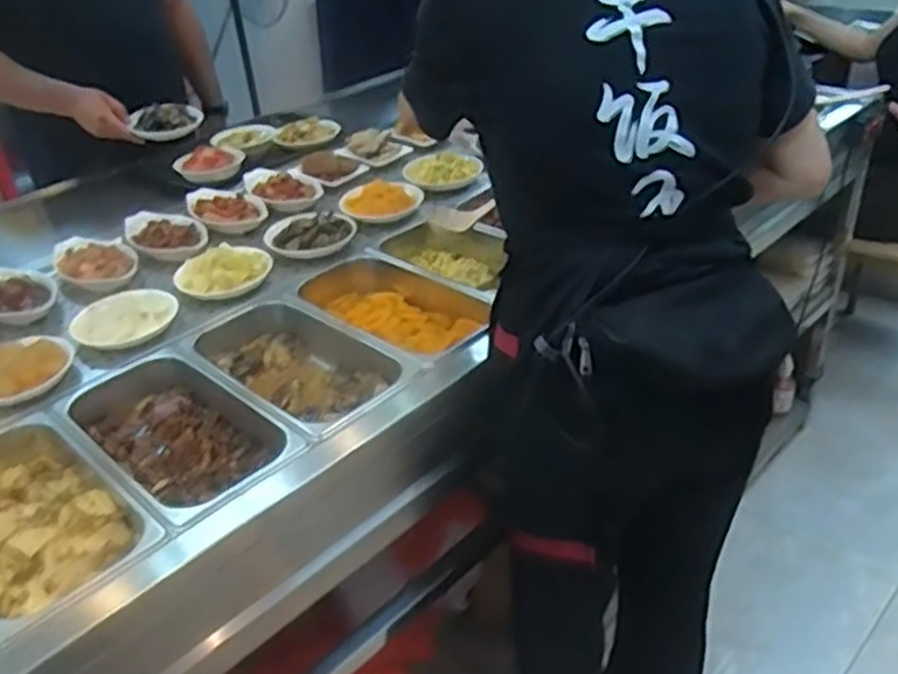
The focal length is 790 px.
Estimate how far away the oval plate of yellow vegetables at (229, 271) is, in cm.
121.3
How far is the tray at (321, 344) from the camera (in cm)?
106.6
